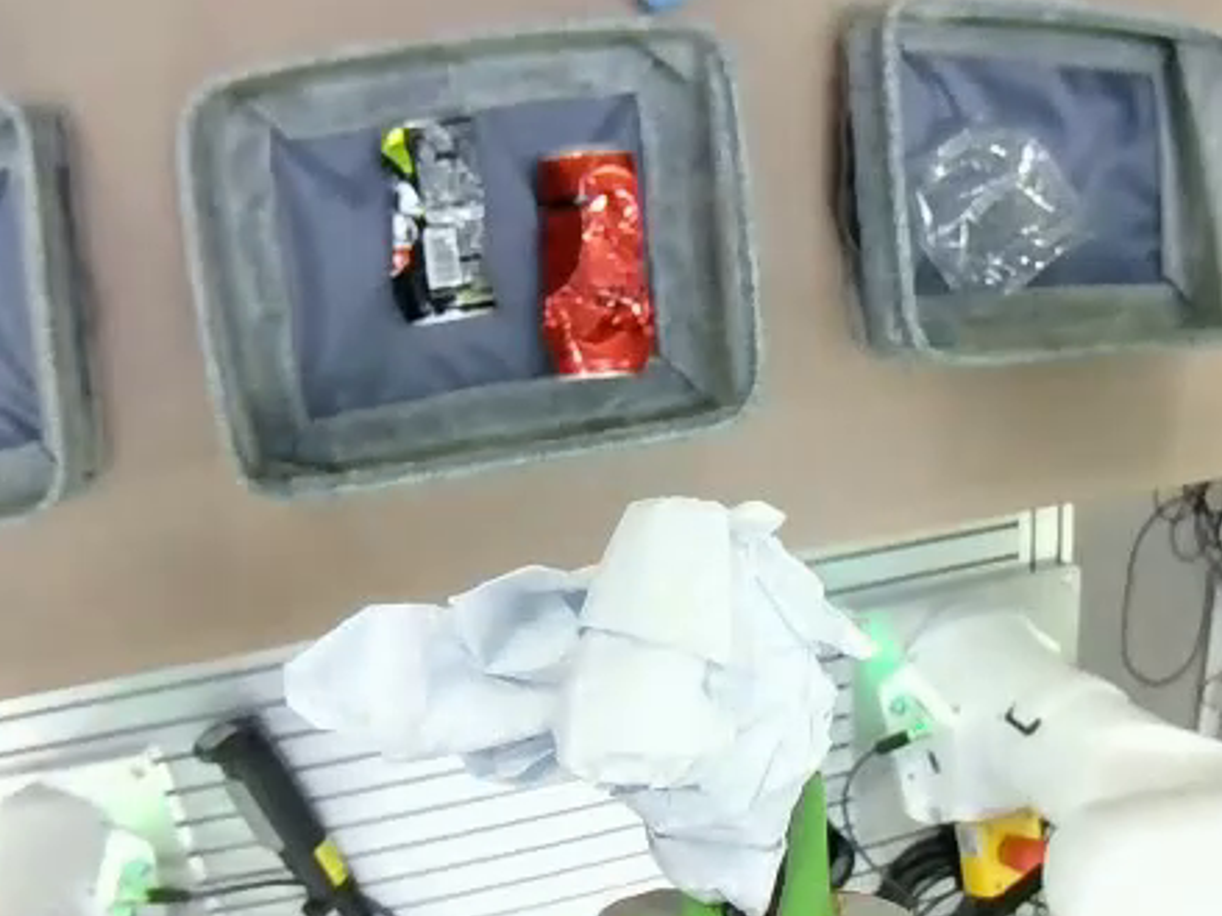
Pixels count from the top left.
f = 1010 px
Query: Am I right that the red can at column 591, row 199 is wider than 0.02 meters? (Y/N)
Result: Y
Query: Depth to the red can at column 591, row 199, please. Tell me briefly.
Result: About 0.504 meters.
